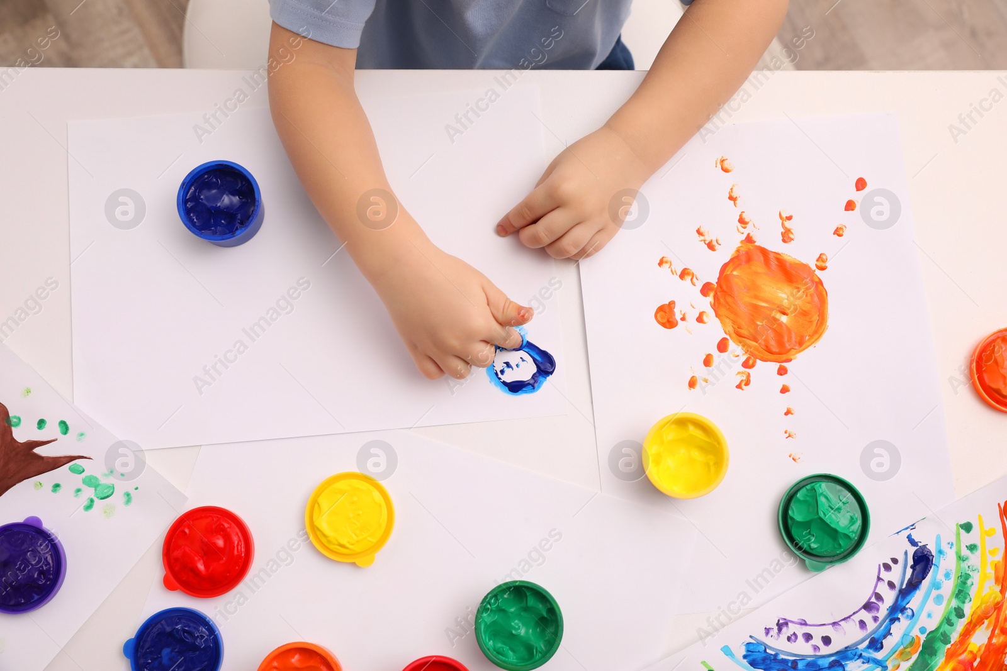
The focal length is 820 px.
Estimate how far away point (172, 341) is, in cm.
47.8
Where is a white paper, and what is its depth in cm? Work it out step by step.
Position in the image: (822, 377)
Opposite edges: (770, 595), (773, 124)
Span in the image = √((773 − 770)² + (595 − 124)²) = 471 px
Actual span ≈ 28.3 cm
Distance from the camera = focal length × actual span / span in the image = 820 × 28.3 / 471 = 49.3 cm
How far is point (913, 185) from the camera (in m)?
0.517
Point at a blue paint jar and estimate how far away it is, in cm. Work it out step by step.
Position in the image: (221, 203)
Opposite edges: (187, 174), (255, 233)
Span in the image = √((255 − 187)² + (233 − 174)²) = 90 px
Actual span ≈ 5.3 cm
Distance from the camera = focal length × actual span / span in the image = 820 × 5.3 / 90 = 48.3 cm
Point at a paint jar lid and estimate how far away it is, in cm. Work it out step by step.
Position in the image: (824, 520)
Opposite edges: (805, 478), (841, 563)
Span in the image = √((841 − 805)² + (563 − 478)²) = 92 px
Actual span ≈ 5.4 cm
Distance from the camera = focal length × actual span / span in the image = 820 × 5.4 / 92 = 48.1 cm
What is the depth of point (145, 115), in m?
0.497
